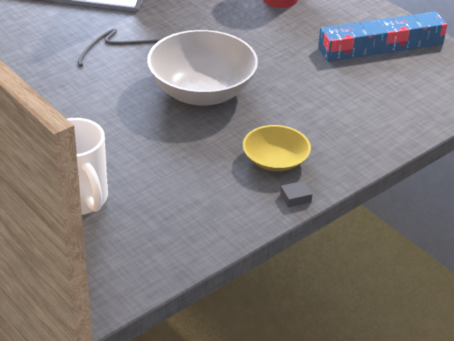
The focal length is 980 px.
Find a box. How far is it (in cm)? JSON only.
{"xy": [381, 36], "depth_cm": 146.3}
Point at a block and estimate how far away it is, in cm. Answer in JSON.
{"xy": [296, 194], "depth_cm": 121.2}
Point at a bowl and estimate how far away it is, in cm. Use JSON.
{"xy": [276, 147], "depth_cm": 129.8}
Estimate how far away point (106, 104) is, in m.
1.364
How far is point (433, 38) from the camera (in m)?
1.496
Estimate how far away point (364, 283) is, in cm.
213.2
